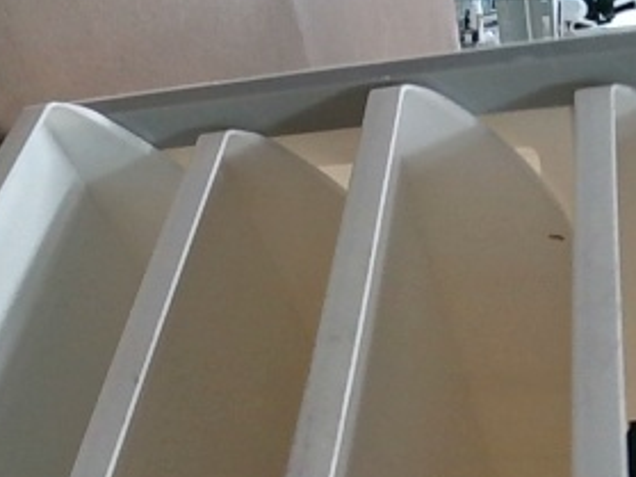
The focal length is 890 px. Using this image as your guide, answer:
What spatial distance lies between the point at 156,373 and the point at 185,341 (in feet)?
0.062

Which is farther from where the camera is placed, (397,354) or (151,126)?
(151,126)

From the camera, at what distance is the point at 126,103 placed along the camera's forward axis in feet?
1.118

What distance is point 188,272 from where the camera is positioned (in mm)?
290

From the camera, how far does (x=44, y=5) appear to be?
37.7 centimetres

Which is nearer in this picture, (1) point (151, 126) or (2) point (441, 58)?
(2) point (441, 58)

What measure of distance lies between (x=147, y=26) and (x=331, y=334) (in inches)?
10.61

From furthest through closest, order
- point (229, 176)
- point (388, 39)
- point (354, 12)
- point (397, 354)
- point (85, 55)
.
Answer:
point (388, 39) > point (354, 12) > point (85, 55) > point (229, 176) > point (397, 354)

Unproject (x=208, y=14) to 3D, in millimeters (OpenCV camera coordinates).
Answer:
(-64, -130, 531)

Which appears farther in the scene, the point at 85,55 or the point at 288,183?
the point at 85,55

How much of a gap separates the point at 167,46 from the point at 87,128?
15.6cm

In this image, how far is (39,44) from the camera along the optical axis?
1.218 feet

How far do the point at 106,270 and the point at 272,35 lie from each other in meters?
0.314

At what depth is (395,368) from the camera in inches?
10.53

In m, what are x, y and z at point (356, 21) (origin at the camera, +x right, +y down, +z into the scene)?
(0.037, -0.203, 0.850)

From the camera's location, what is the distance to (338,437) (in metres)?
0.223

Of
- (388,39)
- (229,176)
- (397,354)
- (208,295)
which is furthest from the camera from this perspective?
(388,39)

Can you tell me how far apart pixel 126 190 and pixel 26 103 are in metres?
0.054

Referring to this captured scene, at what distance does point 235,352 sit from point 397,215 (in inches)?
2.98

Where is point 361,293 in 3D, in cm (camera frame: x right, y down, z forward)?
(1.2, 1.6, 25.0)

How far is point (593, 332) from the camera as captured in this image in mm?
224

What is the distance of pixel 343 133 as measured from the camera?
324mm

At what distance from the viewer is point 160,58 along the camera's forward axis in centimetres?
47.1
